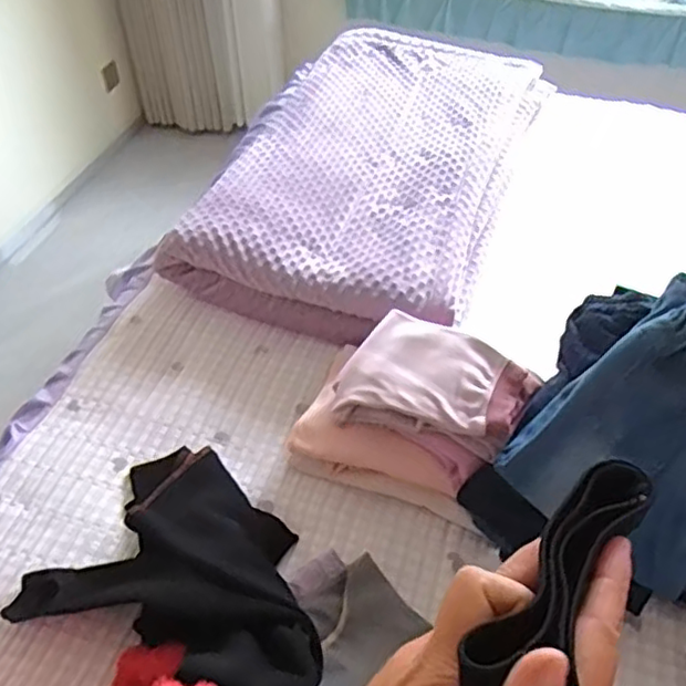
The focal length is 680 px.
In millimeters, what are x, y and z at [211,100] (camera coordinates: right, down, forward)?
(-524, -972, 2736)

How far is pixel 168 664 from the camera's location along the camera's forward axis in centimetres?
81.0

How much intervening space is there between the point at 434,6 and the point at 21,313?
1674 mm

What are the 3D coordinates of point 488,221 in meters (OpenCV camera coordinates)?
(0.298, -0.248, 1.399)

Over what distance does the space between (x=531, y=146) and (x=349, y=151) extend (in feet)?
1.553

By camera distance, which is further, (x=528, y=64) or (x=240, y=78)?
(x=240, y=78)

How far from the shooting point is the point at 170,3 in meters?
2.553

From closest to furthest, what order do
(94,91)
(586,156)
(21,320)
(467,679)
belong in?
(467,679) → (586,156) → (21,320) → (94,91)

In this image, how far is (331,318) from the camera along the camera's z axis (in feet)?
3.999

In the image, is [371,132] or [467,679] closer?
[467,679]

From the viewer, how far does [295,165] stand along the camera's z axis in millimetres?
1389

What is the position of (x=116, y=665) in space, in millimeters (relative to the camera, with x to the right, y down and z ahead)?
(-276, 394, 835)

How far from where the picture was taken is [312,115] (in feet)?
5.037

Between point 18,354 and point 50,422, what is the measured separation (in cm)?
104.9

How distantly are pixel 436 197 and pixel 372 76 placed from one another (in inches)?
20.26

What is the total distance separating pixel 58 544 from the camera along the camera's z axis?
0.949 meters

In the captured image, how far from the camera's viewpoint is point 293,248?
1210 millimetres

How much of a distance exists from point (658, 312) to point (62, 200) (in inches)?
84.13

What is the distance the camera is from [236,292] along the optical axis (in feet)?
4.121

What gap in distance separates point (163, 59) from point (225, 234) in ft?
5.856

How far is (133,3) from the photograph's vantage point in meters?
2.549

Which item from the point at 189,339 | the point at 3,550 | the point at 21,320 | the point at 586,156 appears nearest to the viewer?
the point at 3,550

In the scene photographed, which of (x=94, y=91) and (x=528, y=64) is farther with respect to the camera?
(x=94, y=91)
